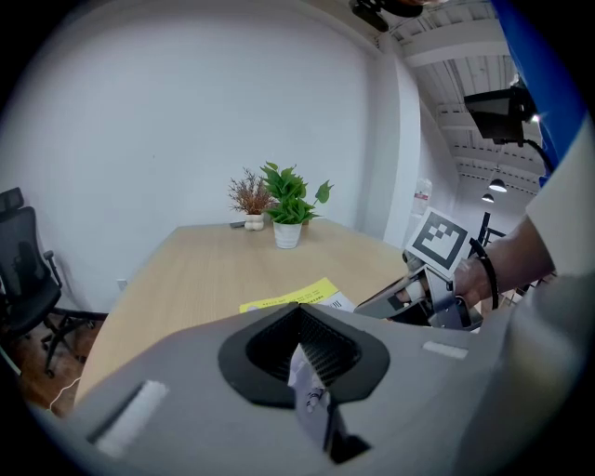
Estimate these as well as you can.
Between point x=262, y=293 and point x=275, y=220, the one that lies farther from the camera is point x=275, y=220.
Point x=259, y=271 appears at a camera distance of 369 millimetres.
Point x=328, y=213 lies at roughly 1118 millimetres from the camera.
The camera is separated from point x=356, y=292 by 308 millimetres.
